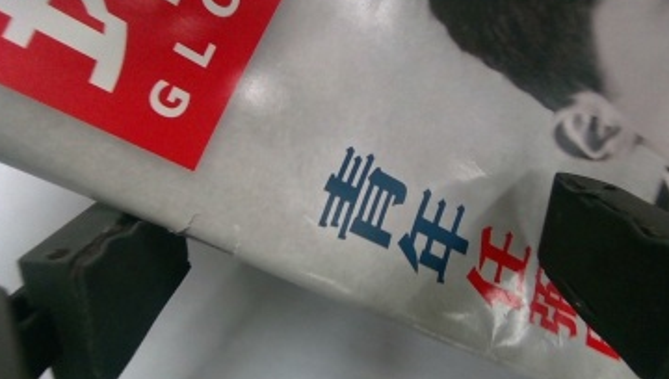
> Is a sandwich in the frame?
No
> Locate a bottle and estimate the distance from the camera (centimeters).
Not in this picture
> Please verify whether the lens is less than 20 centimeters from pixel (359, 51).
Yes
